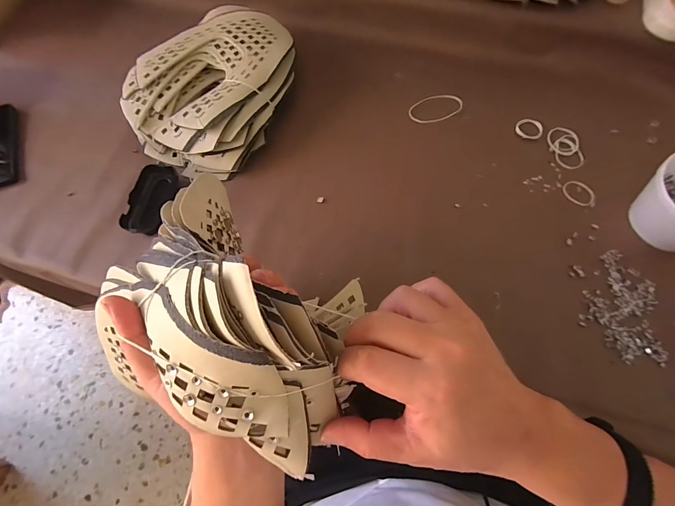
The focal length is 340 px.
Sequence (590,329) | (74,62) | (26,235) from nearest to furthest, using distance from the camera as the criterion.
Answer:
(590,329)
(26,235)
(74,62)

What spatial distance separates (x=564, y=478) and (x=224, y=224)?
0.333 m

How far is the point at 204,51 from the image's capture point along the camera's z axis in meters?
0.540

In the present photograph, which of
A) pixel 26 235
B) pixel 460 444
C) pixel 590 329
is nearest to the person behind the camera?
pixel 460 444

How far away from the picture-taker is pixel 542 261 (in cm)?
46.0

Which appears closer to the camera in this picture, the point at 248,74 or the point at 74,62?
the point at 248,74

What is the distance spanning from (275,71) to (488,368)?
515 millimetres

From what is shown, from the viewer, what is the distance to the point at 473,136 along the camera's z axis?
53.2 centimetres

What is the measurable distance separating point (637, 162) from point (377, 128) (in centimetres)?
41.7

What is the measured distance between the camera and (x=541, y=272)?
453mm

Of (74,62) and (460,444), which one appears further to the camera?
(74,62)

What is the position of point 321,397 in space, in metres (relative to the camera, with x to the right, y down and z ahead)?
(-0.010, 0.096, 0.222)

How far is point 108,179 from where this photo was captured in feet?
1.723

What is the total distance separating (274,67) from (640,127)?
0.584m

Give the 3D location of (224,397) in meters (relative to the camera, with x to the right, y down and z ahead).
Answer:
(-0.066, 0.085, 0.198)

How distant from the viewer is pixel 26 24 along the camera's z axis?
26.27 inches

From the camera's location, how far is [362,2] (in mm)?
583

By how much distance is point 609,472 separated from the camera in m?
0.227

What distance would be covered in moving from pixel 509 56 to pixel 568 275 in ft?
1.322

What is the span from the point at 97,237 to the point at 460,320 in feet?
1.678

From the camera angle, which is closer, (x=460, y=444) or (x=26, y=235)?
(x=460, y=444)

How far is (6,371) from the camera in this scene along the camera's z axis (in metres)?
1.053

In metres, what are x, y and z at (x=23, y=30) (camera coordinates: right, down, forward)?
(-0.613, -0.434, 0.656)
